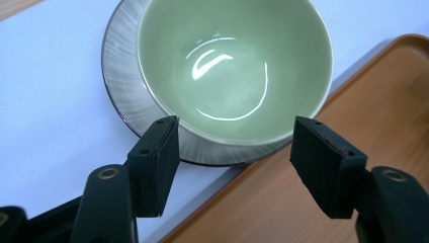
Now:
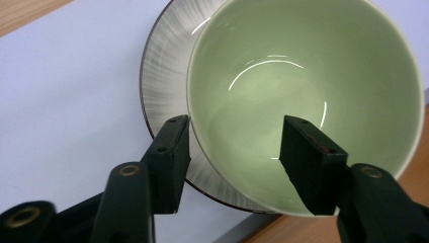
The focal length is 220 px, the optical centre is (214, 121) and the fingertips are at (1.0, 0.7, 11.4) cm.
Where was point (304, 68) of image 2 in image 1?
[247, 43]
